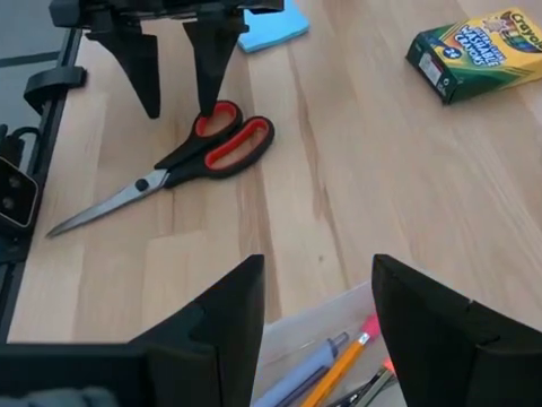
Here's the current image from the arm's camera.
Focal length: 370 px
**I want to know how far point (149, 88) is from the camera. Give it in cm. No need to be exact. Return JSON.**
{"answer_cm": 31}

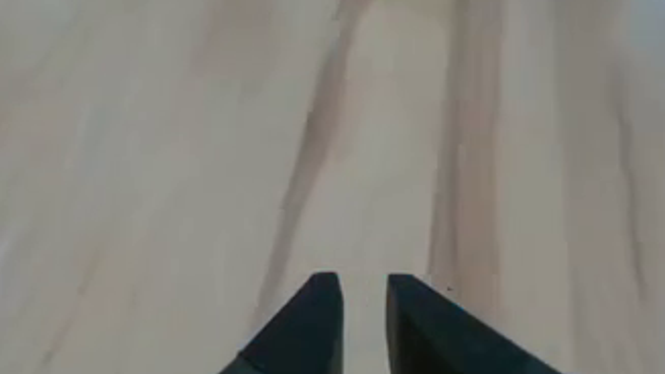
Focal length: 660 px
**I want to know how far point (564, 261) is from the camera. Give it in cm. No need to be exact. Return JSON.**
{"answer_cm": 22}

